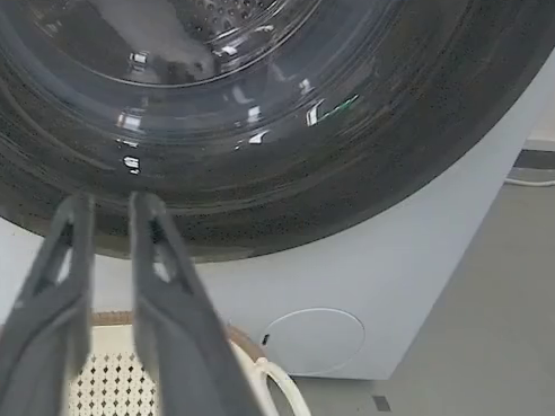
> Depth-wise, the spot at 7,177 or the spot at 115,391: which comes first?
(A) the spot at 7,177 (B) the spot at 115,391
(A) the spot at 7,177
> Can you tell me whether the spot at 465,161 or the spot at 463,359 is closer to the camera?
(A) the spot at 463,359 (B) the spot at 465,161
(B) the spot at 465,161
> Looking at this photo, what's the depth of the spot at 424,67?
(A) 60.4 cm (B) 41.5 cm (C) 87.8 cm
(B) 41.5 cm
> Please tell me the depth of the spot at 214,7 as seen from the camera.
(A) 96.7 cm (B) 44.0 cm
(B) 44.0 cm
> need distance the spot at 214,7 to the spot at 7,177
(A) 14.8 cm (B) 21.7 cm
(B) 21.7 cm
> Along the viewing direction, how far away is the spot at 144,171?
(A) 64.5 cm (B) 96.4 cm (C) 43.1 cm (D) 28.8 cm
(C) 43.1 cm
